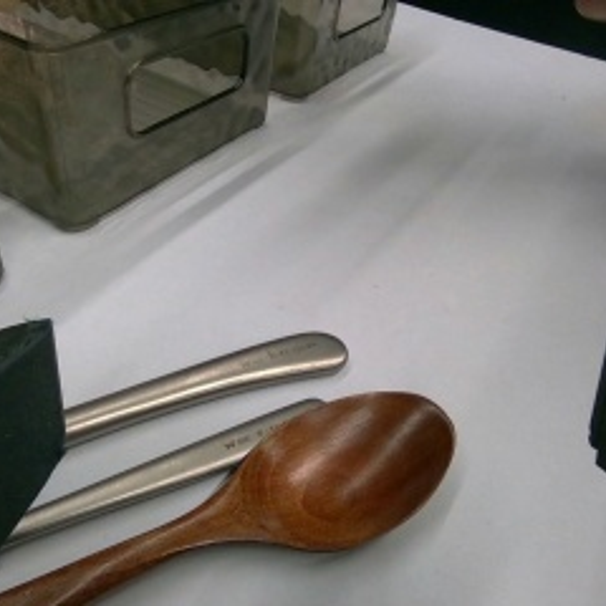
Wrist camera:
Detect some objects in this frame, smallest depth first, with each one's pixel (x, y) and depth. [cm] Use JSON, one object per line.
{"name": "silver metal utensil", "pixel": [223, 450], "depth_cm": 16.4}
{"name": "silver metal utensil", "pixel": [301, 354], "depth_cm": 19.4}
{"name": "transparent gray plastic bin", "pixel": [319, 41], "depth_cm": 33.8}

